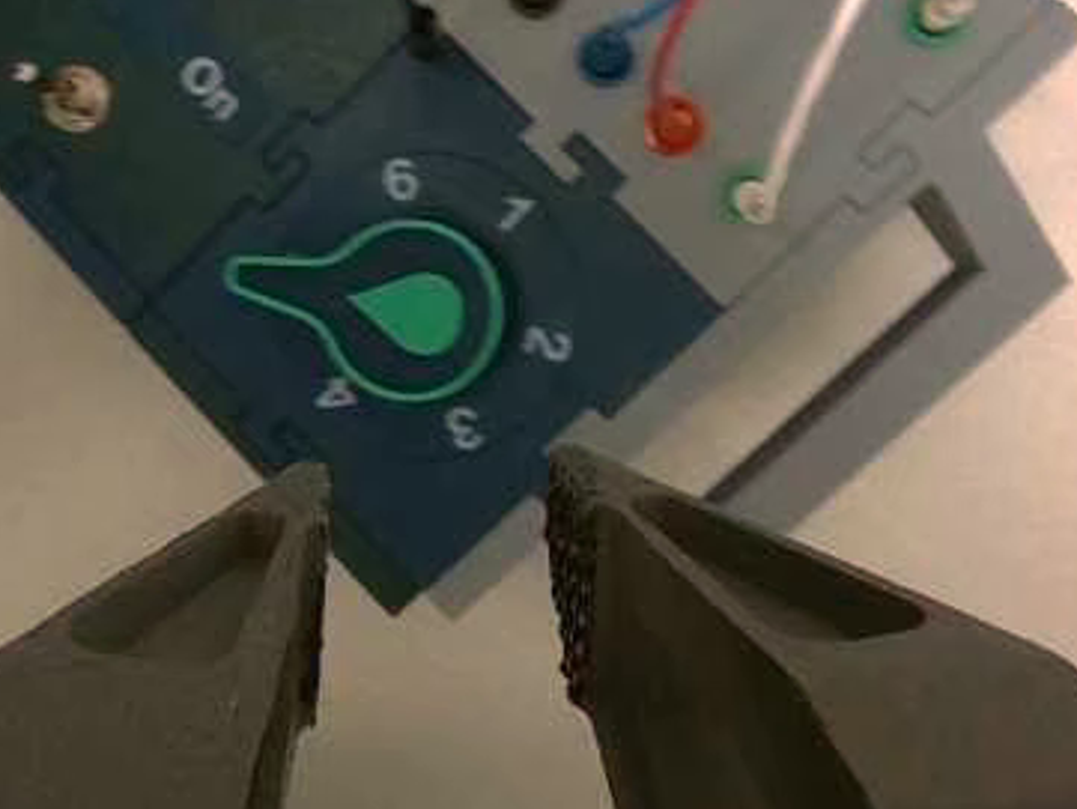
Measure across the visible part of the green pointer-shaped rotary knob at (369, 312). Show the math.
Actual size ≈ 3.9 cm
Endpoints: (352, 238), (390, 401)
Size in the image = √((390 − 352)² + (401 − 238)²) = 167 px
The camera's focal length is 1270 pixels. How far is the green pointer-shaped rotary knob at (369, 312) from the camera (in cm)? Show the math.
Distance from the camera = focal length × actual size / size in the image = 1270 × 3.9 / 167 = 29.7 cm
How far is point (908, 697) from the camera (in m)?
0.078
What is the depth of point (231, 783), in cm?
7.2
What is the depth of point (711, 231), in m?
0.293
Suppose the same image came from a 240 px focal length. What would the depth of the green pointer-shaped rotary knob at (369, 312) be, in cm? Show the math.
Distance from the camera = focal length × actual size / size in the image = 240 × 3.9 / 167 = 5.6 cm
